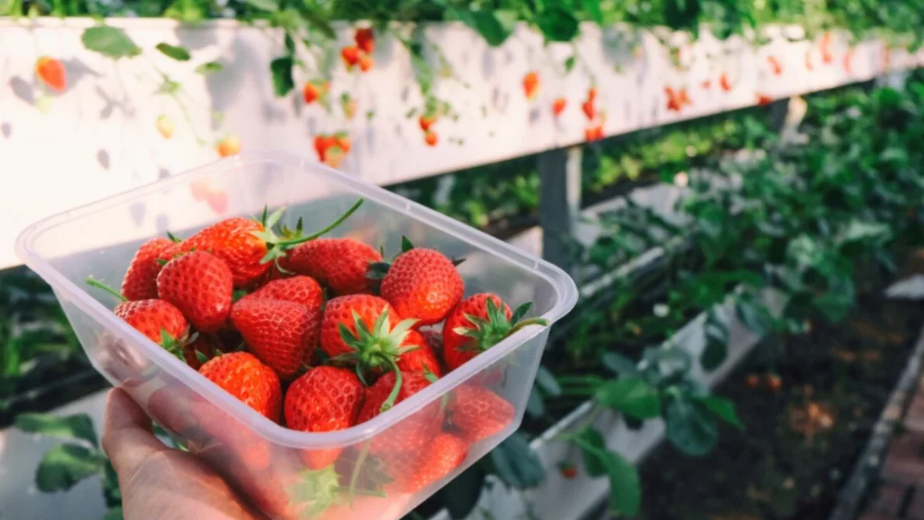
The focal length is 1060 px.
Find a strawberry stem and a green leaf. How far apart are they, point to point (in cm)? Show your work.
Strawberry stem: at (325, 229), depth ≈ 37.1 cm
Green leaf: at (611, 472), depth ≈ 58.7 cm
Offset across the image ≈ 18.3 cm
Depth offset = 58.7 - 37.1 = 21.6 cm
Distance = √(offset across the image² + depth offset²) = √(18.3² + 21.6²) = 28.3 cm
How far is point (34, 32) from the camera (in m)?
0.380
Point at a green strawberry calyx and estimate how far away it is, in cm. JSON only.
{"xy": [291, 236], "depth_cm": 38.1}
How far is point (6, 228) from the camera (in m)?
0.379
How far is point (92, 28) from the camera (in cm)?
38.6
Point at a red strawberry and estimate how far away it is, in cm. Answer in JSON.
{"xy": [252, 243], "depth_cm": 36.7}
